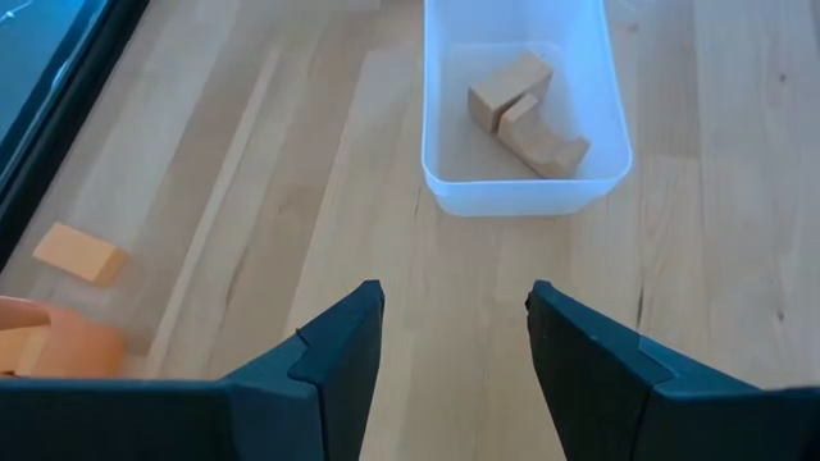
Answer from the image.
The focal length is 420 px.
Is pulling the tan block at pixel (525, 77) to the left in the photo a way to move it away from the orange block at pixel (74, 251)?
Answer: No.
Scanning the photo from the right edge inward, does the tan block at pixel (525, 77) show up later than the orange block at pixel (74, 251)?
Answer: No.
